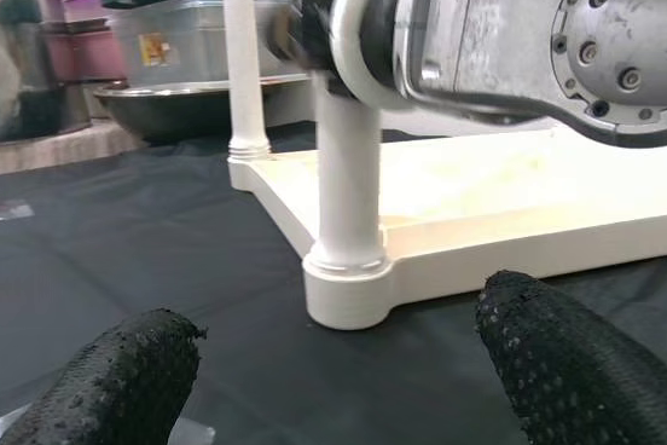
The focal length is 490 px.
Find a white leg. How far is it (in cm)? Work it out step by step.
Position in the image: (347, 267)
Opposite edges: (346, 99), (346, 328)
Apparent size = 328 - 99 = 229 px
Actual size ≈ 11.2 cm
Distance from the camera = focal length * actual size / apparent size = 490 * 11.2 / 229 = 24.0 cm
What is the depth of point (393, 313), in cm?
27.6
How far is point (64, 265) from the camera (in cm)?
35.3
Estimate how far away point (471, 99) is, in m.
0.164
